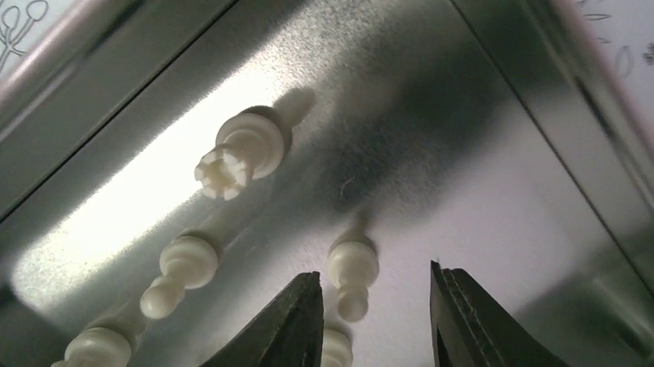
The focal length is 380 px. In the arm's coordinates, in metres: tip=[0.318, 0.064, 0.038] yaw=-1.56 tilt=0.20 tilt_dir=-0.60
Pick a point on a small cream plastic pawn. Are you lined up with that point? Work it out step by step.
Small cream plastic pawn: pixel (335, 342)
Where the gripper would land: (377, 251)
Error right in the picture ≈ -0.015 m
Error up in the picture ≈ -0.030 m
Picture right, in the arm's axes = (cos(yaw), sin(yaw)) = (cos(-1.56), sin(-1.56)) = (0.011, -1.000)
Picture up, in the arm's axes = (-sin(yaw), cos(yaw)) = (1.000, 0.011)
Move = error right × picture right + error up × picture up = -0.015 × (0.011, -1.000) + (-0.030) × (1.000, 0.011) = (-0.030, 0.015) m
Target = tip + move = (0.318, 0.064) + (-0.030, 0.015) = (0.288, 0.079) m
Length of the move = √((-0.030)² + 0.015²) = 0.034 m
Lined up (within 0.02 m)? 0.034 ≥ 0.02, so no
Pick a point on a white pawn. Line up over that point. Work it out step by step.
White pawn: pixel (188, 260)
Where the gripper would land: (377, 251)
Error right in the picture ≈ -0.054 m
Error up in the picture ≈ 0.003 m
Picture right, in the arm's axes = (cos(yaw), sin(yaw)) = (cos(-1.56), sin(-1.56)) = (0.011, -1.000)
Picture up, in the arm's axes = (-sin(yaw), cos(yaw)) = (1.000, 0.011)
Move = error right × picture right + error up × picture up = -0.054 × (0.011, -1.000) + 0.003 × (1.000, 0.011) = (0.002, 0.054) m
Target = tip + move = (0.318, 0.064) + (0.002, 0.054) = (0.320, 0.118) m
Length of the move = √(0.002² + 0.054²) = 0.054 m
Lined up to begin with (within 0.02 m)? 0.054 ≥ 0.02, so no
